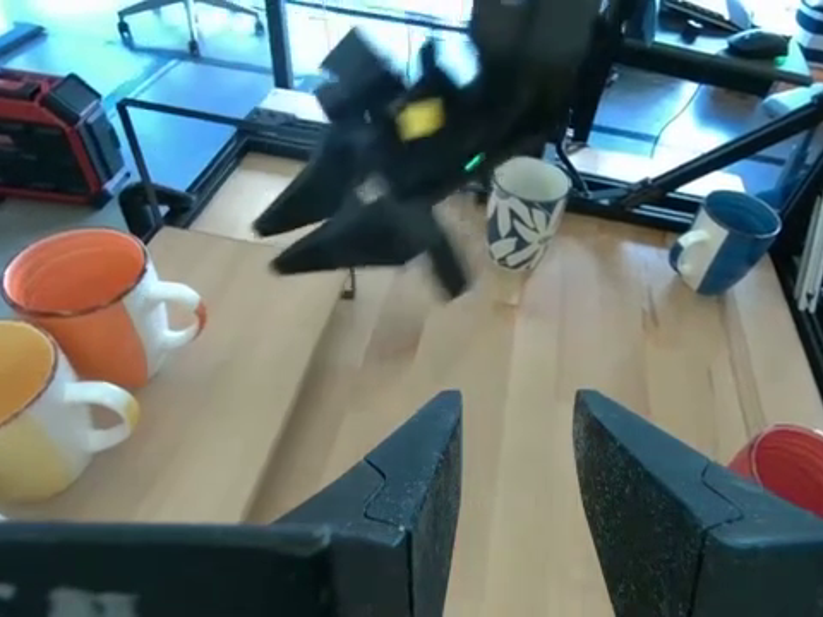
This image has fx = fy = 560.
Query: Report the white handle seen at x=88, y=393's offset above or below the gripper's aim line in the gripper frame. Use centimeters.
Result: The gripper should go 10.4cm down.
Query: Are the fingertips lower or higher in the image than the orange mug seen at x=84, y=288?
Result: In the image, the fingertips appear lower than the orange mug seen at x=84, y=288.
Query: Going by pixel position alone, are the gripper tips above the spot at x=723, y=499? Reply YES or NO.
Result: YES.
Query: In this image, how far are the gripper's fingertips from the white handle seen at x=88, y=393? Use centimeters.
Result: 32.8cm from the fingertips.
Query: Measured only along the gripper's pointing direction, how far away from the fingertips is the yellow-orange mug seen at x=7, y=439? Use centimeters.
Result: The yellow-orange mug seen at x=7, y=439 is 16.4cm ahead.
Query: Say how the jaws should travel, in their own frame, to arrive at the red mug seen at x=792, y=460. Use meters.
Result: Move the gripper 0.240m right, 0.193m down and 0.263m forward.
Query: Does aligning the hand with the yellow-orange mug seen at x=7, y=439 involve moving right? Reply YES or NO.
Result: NO.
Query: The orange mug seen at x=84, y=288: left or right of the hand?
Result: Should be left.
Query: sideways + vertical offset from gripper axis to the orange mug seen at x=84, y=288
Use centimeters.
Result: You'd move 28.3cm left and 6.2cm down.
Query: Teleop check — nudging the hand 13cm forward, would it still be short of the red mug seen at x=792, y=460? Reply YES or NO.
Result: YES.
